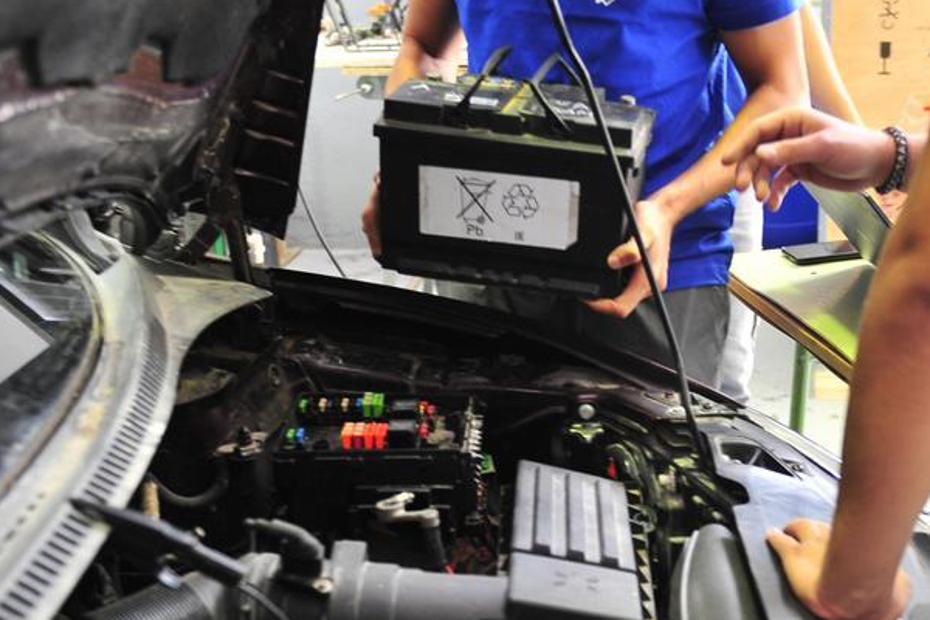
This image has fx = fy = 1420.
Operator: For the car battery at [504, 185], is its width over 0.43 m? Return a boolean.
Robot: False
